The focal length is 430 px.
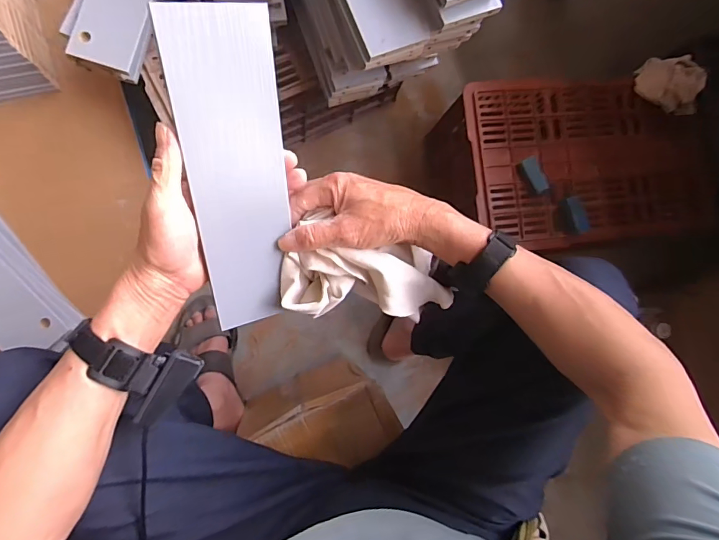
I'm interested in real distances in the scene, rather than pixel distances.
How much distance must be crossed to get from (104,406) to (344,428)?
36.7 centimetres

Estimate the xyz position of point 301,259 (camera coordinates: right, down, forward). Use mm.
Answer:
(-55, -10, 409)

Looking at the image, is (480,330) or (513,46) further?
(513,46)

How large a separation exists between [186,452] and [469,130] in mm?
632

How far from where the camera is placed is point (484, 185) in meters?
0.717

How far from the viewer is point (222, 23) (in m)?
0.311

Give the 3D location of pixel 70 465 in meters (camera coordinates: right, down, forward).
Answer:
(-0.220, 0.149, 0.325)

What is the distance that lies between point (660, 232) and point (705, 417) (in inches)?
20.90

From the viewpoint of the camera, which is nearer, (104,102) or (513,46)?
(104,102)

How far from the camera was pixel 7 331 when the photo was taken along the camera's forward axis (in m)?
0.594

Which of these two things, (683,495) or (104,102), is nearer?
(683,495)

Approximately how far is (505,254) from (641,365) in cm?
13.7

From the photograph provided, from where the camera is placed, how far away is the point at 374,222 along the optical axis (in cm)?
38.0

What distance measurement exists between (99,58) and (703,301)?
42.22 inches

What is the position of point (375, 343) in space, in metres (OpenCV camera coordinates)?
(0.032, 0.146, 0.857)

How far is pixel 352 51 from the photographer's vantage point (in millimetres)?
550

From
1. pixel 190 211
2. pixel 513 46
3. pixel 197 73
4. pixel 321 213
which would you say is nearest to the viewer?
pixel 197 73

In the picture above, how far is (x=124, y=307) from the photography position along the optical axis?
0.349 m

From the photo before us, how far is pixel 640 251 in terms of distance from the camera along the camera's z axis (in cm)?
85.6

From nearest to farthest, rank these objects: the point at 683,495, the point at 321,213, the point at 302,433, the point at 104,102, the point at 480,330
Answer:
the point at 683,495 < the point at 321,213 < the point at 480,330 < the point at 302,433 < the point at 104,102

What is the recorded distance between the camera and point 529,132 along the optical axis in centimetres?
72.8

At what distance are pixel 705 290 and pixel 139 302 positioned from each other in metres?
0.909

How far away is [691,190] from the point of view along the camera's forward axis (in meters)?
0.761
